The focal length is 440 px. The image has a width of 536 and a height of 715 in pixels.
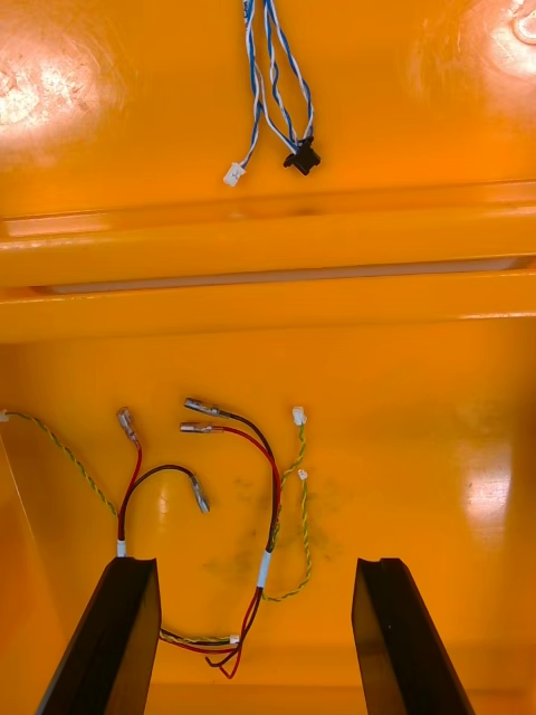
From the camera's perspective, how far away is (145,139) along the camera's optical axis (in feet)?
0.582

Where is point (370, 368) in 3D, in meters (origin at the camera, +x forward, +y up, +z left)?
(0.208, -0.005, -0.053)

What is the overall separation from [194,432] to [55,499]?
9.4 centimetres

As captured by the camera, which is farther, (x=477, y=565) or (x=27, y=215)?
(x=477, y=565)

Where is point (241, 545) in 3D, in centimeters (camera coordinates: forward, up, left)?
(24.9, -10.7, 0.9)

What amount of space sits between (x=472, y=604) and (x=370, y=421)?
14.2 cm

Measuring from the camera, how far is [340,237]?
126 mm

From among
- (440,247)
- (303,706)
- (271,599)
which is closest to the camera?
(440,247)

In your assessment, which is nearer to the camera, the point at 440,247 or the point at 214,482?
the point at 440,247

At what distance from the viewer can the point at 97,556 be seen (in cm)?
25.8

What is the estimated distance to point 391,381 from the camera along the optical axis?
0.210m

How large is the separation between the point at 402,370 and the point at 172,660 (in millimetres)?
244

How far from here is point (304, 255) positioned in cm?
12.8

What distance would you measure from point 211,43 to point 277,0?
2.8cm

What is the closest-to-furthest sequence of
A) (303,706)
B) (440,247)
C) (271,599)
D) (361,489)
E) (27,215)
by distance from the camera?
(440,247) → (27,215) → (361,489) → (271,599) → (303,706)

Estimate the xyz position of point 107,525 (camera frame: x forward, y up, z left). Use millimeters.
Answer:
(249, -96, 86)

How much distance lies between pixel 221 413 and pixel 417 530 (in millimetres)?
127

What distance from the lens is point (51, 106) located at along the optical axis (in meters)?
0.175

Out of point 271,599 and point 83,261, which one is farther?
point 271,599

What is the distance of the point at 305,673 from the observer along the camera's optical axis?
0.285 m

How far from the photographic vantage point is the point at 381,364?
0.207 meters

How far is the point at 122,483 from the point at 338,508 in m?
0.118

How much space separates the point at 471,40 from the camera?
6.29 inches
